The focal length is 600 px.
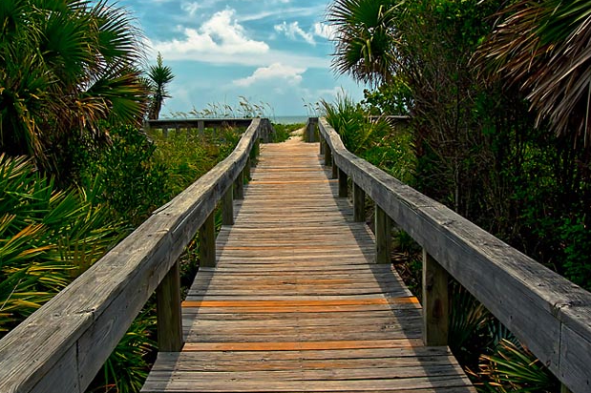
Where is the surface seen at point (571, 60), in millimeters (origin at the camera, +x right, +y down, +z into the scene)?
(1784, -880, 3857)

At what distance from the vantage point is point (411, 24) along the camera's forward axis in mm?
7112

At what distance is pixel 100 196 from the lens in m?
6.97

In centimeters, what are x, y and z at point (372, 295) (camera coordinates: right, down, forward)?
(58, 74, 453)

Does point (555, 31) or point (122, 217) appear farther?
point (122, 217)

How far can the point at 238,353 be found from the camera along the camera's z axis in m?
3.52

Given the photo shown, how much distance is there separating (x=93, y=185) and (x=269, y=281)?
283 centimetres

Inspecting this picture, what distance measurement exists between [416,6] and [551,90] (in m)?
3.17

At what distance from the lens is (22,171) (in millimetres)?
5849

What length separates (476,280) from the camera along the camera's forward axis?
2624 millimetres

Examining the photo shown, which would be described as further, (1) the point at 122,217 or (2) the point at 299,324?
(1) the point at 122,217

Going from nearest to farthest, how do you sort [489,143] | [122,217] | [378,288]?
[378,288]
[489,143]
[122,217]

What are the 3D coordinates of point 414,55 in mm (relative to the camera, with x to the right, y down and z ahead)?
(1432, -1689, 7171)

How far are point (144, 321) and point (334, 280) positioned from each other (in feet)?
5.10

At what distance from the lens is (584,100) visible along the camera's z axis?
3.85m

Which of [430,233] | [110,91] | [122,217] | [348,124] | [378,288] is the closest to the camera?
[430,233]

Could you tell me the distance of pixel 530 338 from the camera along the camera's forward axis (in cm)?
212

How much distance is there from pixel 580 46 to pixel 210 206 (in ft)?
9.49

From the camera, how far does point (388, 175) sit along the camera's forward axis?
5.10 metres

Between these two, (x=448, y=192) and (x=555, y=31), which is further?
(x=448, y=192)

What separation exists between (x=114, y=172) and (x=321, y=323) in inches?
161

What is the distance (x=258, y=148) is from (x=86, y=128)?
610 centimetres

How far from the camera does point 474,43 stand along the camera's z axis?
5.89m
